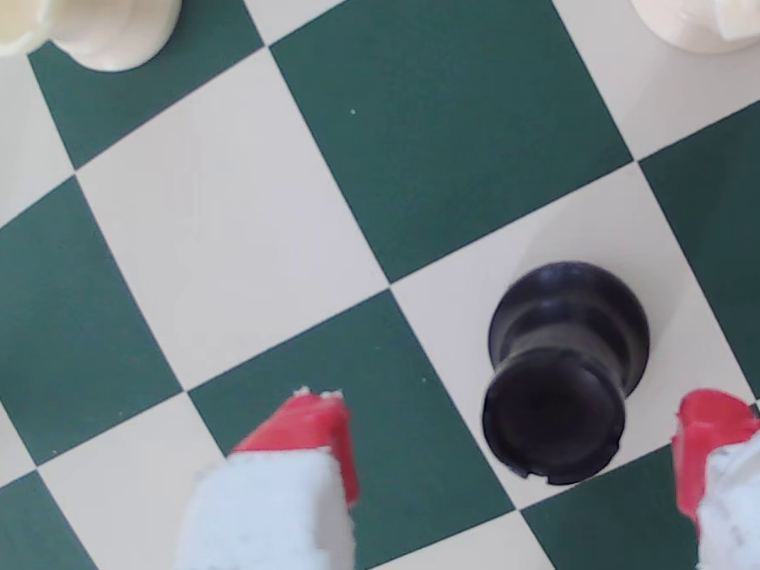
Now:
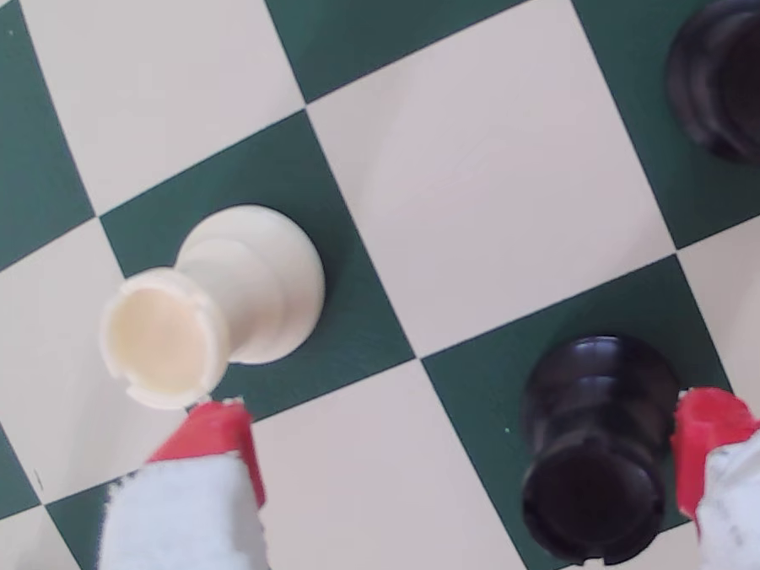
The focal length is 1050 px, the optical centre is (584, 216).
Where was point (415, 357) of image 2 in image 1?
[266, 49]
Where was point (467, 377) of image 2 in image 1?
[311, 60]
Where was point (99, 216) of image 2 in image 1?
out of view
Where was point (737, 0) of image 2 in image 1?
out of view
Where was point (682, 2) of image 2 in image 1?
out of view
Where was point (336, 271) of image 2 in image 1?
out of view
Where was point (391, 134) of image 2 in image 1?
out of view
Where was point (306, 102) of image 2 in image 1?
out of view
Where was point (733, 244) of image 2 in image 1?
out of view
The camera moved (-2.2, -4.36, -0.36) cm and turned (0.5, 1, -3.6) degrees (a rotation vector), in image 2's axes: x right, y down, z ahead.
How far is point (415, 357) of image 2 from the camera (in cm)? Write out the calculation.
Same point in image 1: (266, 49)
Lens distortion: too large to triangulate
Estimated depth ≈ 13.8 cm
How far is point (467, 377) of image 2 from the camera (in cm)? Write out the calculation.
Same point in image 1: (311, 60)
Lens distortion: too large to triangulate
Estimated depth ≈ 13.8 cm
